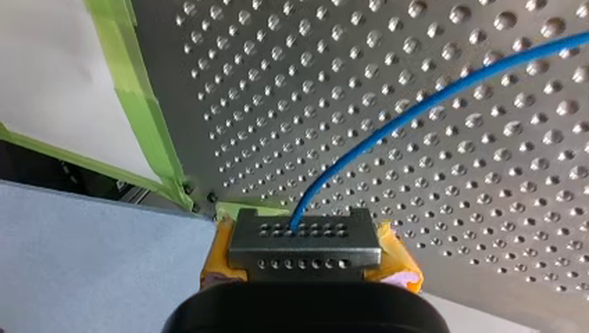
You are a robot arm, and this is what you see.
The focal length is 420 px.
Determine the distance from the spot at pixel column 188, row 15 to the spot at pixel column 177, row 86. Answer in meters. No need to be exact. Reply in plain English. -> Roughly 0.07 metres.
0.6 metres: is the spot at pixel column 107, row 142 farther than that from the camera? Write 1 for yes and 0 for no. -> 0
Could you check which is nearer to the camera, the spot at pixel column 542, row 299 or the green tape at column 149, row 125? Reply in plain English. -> The spot at pixel column 542, row 299 is nearer.
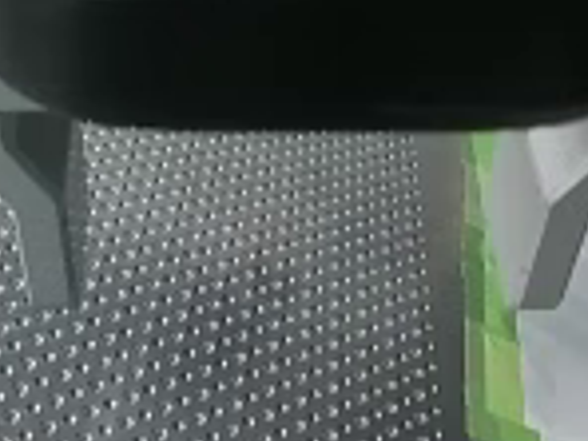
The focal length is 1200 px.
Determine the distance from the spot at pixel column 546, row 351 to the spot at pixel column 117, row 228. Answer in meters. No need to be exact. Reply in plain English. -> Roughly 0.32 metres.
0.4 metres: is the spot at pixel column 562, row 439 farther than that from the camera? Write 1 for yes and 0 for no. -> 1
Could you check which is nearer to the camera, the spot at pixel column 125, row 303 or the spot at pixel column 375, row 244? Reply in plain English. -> The spot at pixel column 125, row 303 is nearer.
